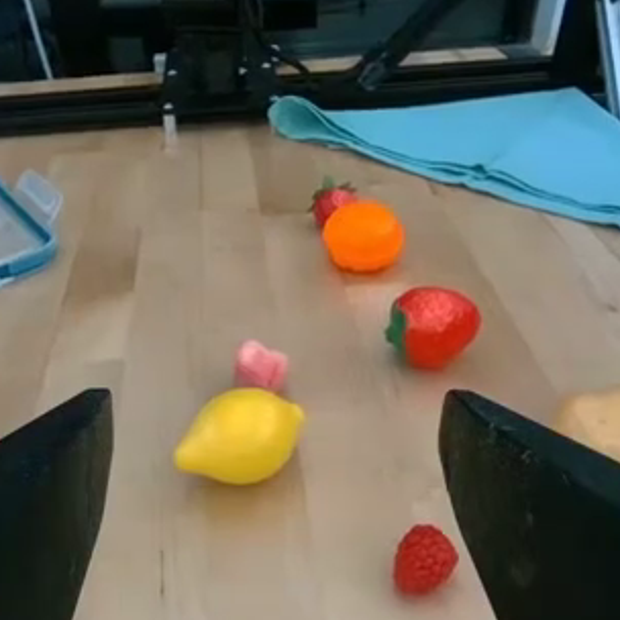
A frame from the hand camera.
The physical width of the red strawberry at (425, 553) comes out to 3 cm.
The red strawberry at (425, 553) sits 26 cm from the camera.
